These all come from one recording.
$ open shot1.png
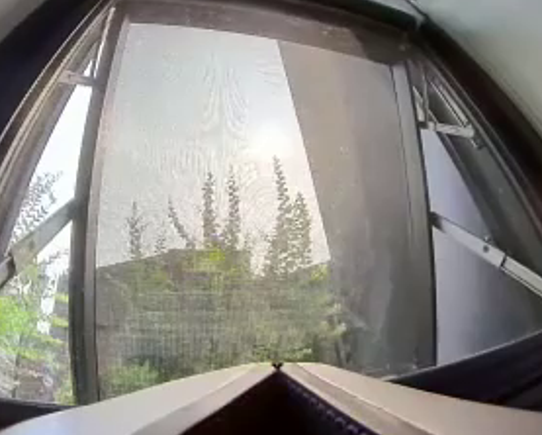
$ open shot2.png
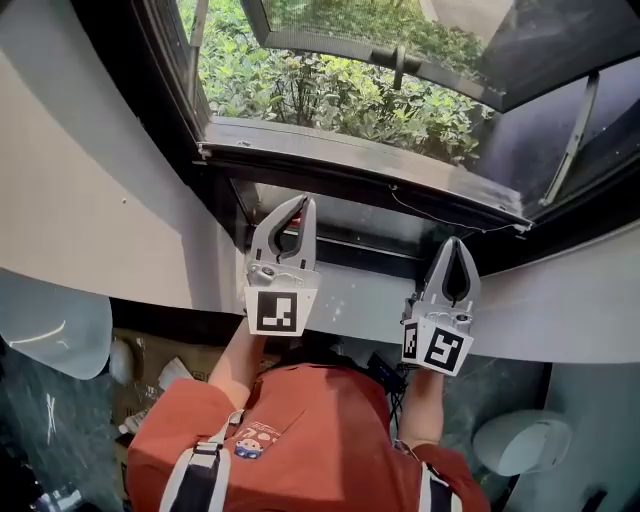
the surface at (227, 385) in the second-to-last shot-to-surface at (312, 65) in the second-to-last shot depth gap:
0.541 m.
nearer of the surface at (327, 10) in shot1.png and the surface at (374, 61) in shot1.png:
The surface at (327, 10) in shot1.png.
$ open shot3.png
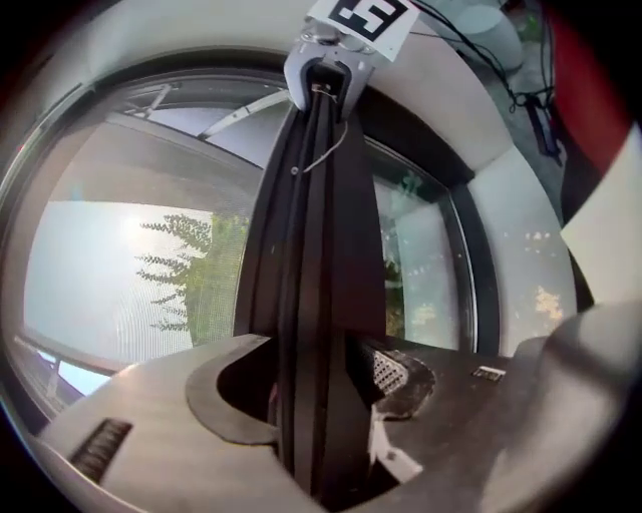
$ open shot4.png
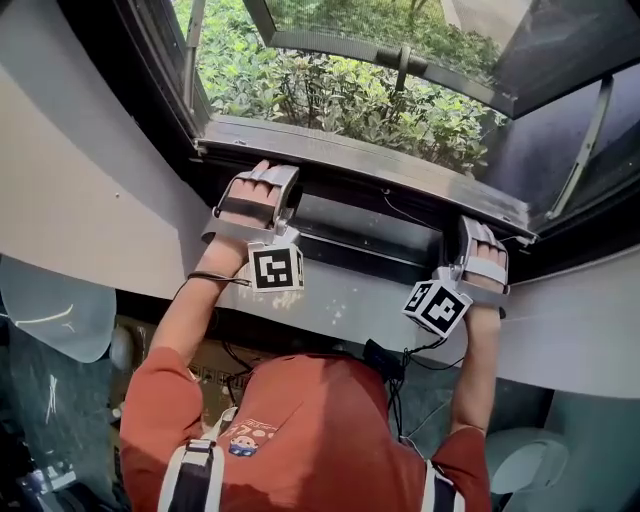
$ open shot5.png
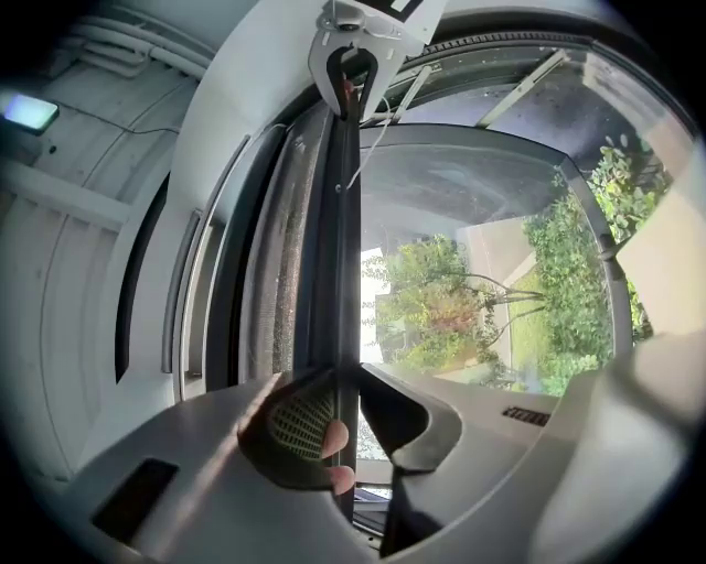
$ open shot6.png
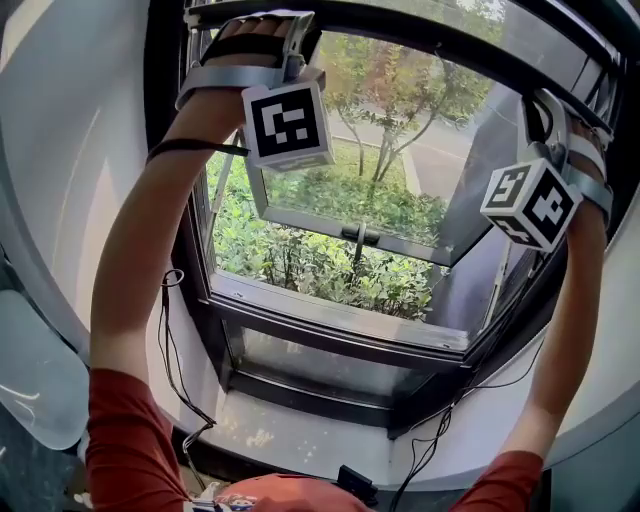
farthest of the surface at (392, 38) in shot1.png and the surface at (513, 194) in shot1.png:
The surface at (392, 38) in shot1.png.
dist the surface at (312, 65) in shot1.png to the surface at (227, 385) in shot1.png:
0.681 m.
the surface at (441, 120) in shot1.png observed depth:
0.573 m.
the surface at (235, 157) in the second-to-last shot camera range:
0.316 m.
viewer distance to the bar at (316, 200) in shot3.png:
0.114 m.
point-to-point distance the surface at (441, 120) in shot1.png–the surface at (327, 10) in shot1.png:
0.348 m.
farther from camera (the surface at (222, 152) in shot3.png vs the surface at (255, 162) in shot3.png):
The surface at (255, 162) in shot3.png.
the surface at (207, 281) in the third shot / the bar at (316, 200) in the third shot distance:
0.401 m.
